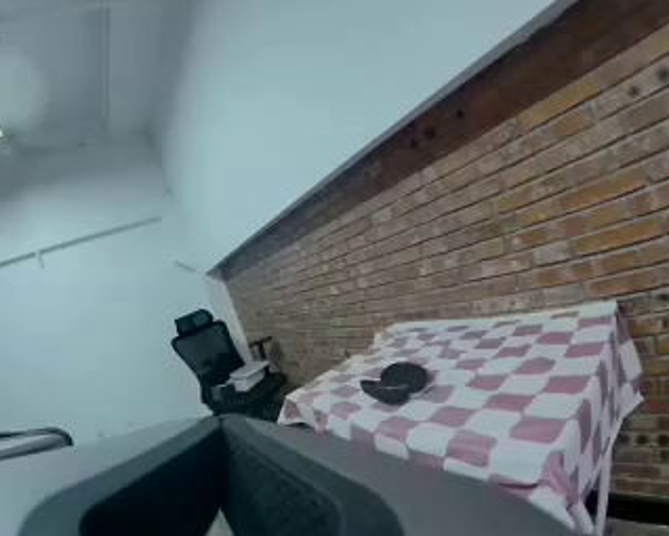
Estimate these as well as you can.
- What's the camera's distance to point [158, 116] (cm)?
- Approximately 248.3 centimeters.
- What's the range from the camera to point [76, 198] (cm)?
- It's 230.5 centimeters away.
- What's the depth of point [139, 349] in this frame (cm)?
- 246.8 centimeters.
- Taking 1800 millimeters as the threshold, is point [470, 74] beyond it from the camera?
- No
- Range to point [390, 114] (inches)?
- Somewhere near 37.9 inches.
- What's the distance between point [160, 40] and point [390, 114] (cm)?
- Looks like 210.0 centimeters.
